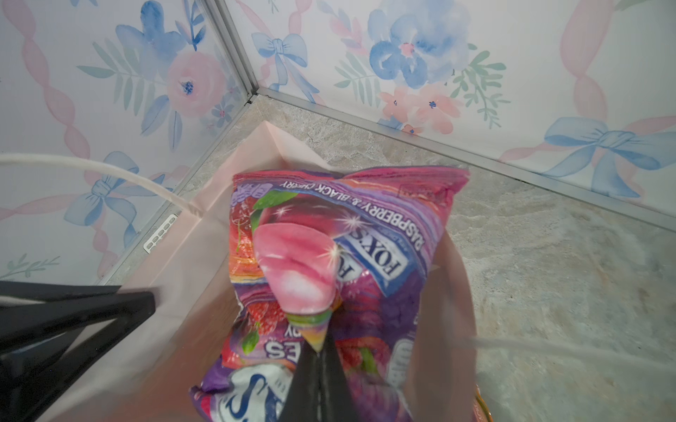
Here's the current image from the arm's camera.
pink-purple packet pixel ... (344, 257)
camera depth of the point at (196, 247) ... 15.7 cm.
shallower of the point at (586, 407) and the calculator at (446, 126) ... Not in the image.
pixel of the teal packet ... Not in view.
